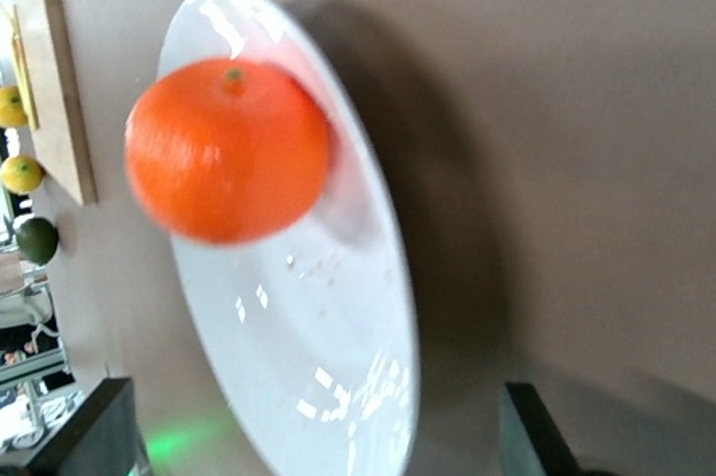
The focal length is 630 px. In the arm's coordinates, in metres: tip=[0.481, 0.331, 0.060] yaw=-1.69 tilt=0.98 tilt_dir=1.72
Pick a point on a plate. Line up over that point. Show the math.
Plate: at (301, 311)
Spot straight below the gripper: (412, 354)
Error right in the image ≈ -0.100 m
Error up in the image ≈ -0.044 m (as if seen from straight overhead; perspective puts the point's pixel above the landing spot)
Image right, in the arm's axes = (cos(yaw), sin(yaw)) = (cos(-1.69), sin(-1.69)) = (-0.119, -0.993)
Image up, in the arm's axes = (-sin(yaw), cos(yaw)) = (0.993, -0.119)
Move = error right * image right + error up * image up = -0.100 * (-0.119, -0.993) + (-0.044) * (0.993, -0.119) = (-0.032, 0.105) m
New position = tip + move = (0.481, 0.331) + (-0.032, 0.105) = (0.449, 0.436) m
Distance to move = sqrt((-0.032)^2 + 0.105^2) = 0.110 m
Already lined up (within 0.02 m)? 0.110 >= 0.02, so no
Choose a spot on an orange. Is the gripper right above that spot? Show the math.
Orange: at (226, 139)
Spot straight below the gripper: (412, 354)
Error right in the image ≈ -0.069 m
Error up in the image ≈ 0.052 m
Image right, in the arm's axes = (cos(yaw), sin(yaw)) = (cos(-1.69), sin(-1.69)) = (-0.119, -0.993)
Image up, in the arm's axes = (-sin(yaw), cos(yaw)) = (0.993, -0.119)
Move = error right * image right + error up * image up = -0.069 * (-0.119, -0.993) + 0.052 * (0.993, -0.119) = (0.060, 0.062) m
New position = tip + move = (0.481, 0.331) + (0.060, 0.062) = (0.541, 0.393) m
Distance to move = sqrt(0.060^2 + 0.062^2) = 0.086 m
Lined up (within 0.02 m)? 0.086 >= 0.02, so no
